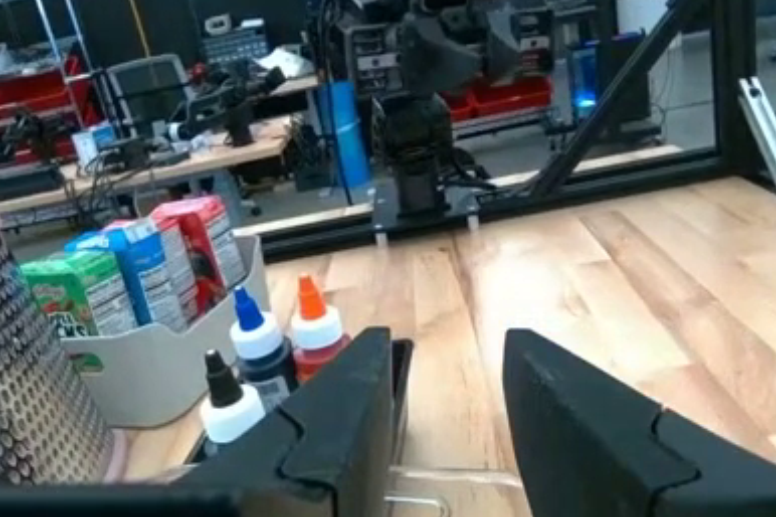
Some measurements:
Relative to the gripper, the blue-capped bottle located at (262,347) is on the left.
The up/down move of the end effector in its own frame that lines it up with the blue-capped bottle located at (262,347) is 123 millimeters down.
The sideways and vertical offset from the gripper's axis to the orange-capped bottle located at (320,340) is 50 millimeters left and 115 millimeters down.
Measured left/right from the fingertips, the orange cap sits 57 millimeters left.
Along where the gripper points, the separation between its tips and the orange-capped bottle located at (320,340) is 226 millimeters.
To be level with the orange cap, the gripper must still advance 238 millimeters.
